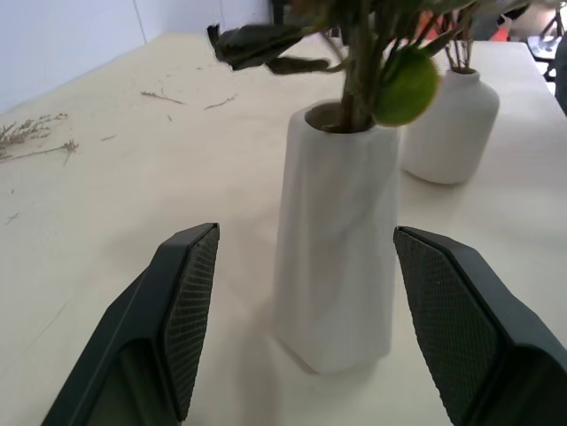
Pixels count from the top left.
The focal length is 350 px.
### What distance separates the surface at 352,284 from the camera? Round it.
0.15 metres.

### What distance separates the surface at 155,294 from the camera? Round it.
0.07 metres.

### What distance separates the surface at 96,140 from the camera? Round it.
0.40 metres.

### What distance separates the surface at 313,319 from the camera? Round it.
0.16 metres.

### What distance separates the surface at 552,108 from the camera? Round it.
0.43 metres.

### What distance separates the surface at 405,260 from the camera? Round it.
0.10 metres.

